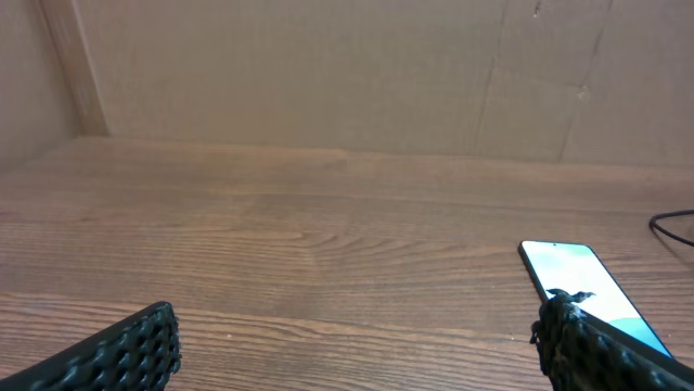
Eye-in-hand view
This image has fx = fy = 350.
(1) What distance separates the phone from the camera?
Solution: 350 millimeters
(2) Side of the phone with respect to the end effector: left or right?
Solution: right
